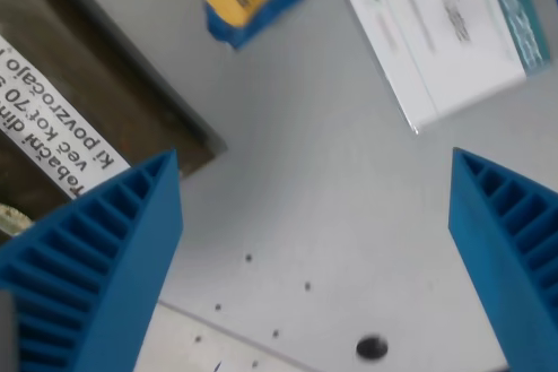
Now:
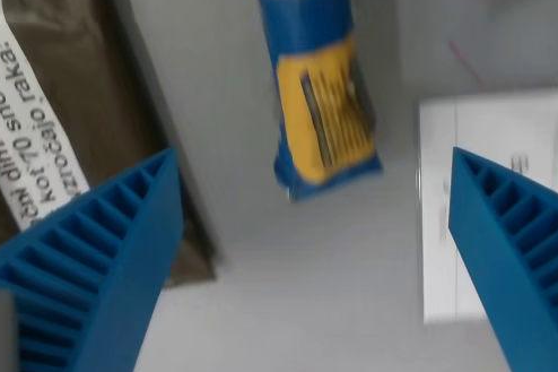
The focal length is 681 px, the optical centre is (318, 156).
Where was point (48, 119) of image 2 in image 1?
[22, 65]
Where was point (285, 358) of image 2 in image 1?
[308, 210]
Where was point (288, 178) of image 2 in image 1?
[222, 32]
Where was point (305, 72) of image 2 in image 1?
out of view
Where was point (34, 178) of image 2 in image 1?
[34, 121]
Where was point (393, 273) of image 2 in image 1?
[364, 96]
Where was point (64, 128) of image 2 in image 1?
[38, 69]
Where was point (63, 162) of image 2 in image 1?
[50, 98]
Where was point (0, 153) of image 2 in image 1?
[0, 110]
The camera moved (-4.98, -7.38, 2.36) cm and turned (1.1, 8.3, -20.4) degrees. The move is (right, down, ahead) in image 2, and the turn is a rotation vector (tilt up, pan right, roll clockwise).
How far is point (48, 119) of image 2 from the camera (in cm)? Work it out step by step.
In image 1: (22, 65)
Lens distortion: small
Without the rotation = (22, 65) rotated by (-1.1, -8.3, 20.4) degrees = (-47, -50)
Disparity in y = -50 - 119 = -169 px
Pixels from centre = -50 - 156 = -206 px
Depth = (focal length × move down - pixels from centre × move ahead) / disparity = (681 × (-7.38) - (-206) × 2.36) / (-169) = (-5025.78 - (-486.16)) / (-169) = -4539.62 / (-169) = 26.9 cm
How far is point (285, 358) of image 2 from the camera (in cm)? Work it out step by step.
In image 1: (308, 210)
Lens distortion: small
Without the rotation = (308, 210) rotated by (-1.1, -8.3, 20.4) degrees = (189, 199)
Disparity in y = 199 - 358 = -159 px
Pixels from centre = 199 - 156 = 43 px
Depth = (focal length × move down - pixels from centre × move ahead) / disparity = (681 × (-7.38) - 43 × 2.36) / (-159) = (-5025.78 - 101.48) / (-159) = -5127.26 / (-159) = 32.2 cm
